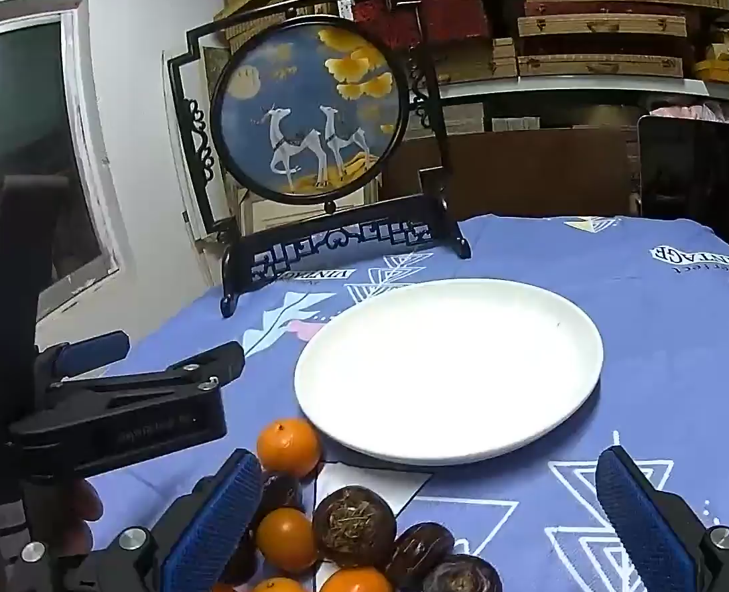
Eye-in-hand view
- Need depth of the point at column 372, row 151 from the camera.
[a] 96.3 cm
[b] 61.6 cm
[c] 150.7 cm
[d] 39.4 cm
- [b]
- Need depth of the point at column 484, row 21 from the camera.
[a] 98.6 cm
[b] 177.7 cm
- [a]
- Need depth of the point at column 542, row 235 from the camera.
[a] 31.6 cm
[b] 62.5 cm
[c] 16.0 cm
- [b]
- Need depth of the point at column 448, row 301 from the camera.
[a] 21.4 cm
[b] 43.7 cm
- [b]
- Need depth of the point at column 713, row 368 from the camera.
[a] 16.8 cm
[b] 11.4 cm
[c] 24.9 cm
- [c]
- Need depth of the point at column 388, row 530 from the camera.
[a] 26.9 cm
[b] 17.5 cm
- [b]
